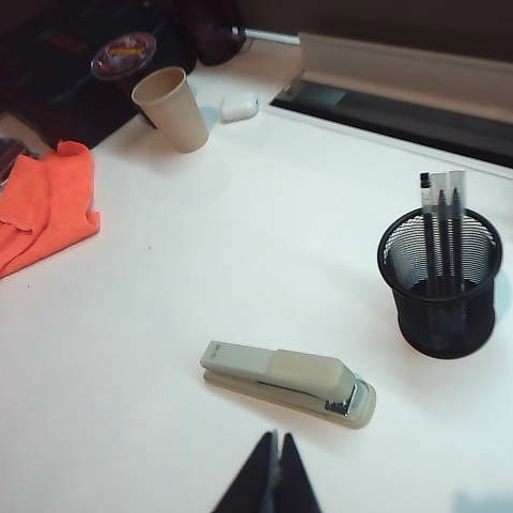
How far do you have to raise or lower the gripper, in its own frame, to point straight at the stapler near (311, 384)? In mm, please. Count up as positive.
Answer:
-196
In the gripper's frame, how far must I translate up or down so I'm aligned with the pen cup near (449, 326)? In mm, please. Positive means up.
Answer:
-166
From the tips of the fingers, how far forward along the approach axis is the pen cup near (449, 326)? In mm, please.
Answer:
236
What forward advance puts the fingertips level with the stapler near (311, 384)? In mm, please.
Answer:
202
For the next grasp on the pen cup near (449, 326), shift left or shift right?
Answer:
right
